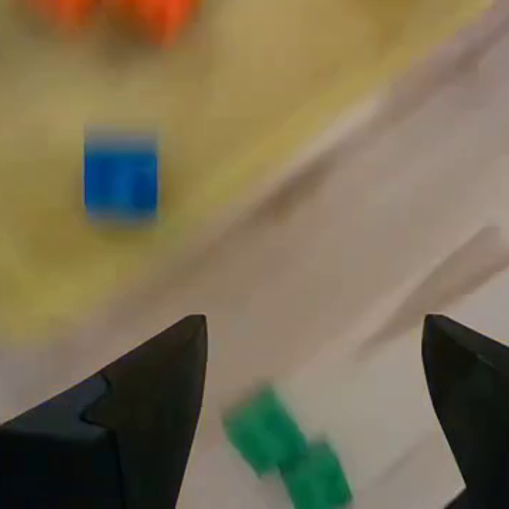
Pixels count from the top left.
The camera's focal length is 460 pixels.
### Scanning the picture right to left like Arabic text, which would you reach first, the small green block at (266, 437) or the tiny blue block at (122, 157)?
the small green block

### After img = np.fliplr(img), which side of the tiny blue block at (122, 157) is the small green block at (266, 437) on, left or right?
left

